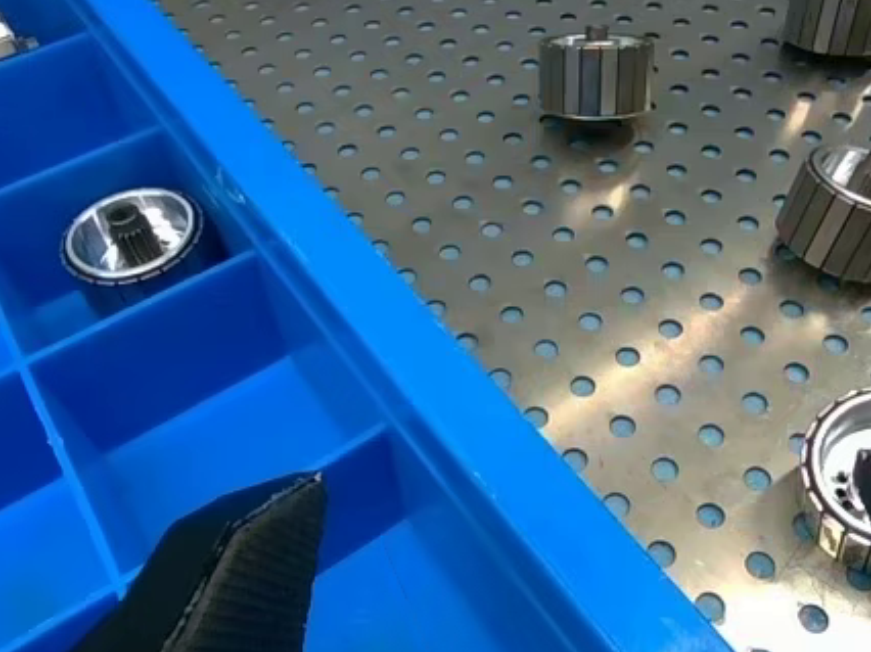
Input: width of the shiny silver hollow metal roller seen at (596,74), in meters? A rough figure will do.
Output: 0.04 m.
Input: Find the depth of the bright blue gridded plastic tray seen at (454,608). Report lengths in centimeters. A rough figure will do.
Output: 18 cm.
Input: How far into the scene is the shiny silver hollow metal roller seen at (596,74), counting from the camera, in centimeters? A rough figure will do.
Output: 28 cm.
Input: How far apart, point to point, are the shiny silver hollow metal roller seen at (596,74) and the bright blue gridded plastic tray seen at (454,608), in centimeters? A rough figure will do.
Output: 19 cm.
